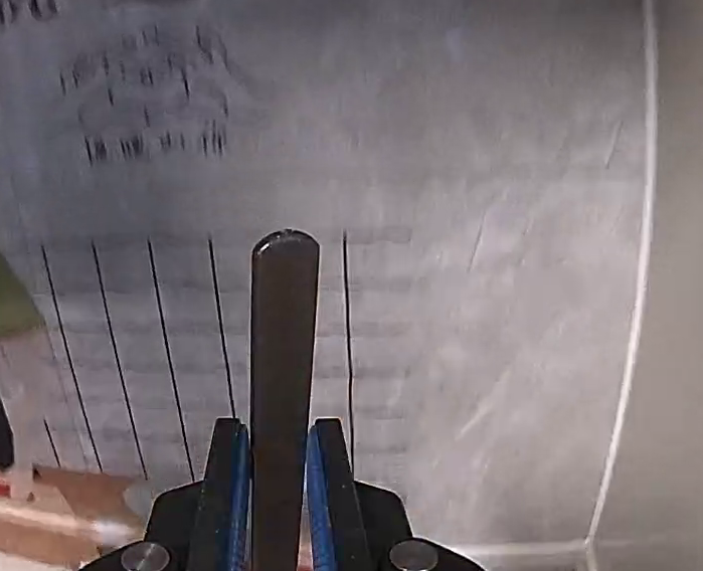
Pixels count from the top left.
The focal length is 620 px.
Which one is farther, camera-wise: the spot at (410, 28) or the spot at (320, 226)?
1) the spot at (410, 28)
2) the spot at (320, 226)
2
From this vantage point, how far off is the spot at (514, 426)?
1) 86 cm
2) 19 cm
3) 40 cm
3
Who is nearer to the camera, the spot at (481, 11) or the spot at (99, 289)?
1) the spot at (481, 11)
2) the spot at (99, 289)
1
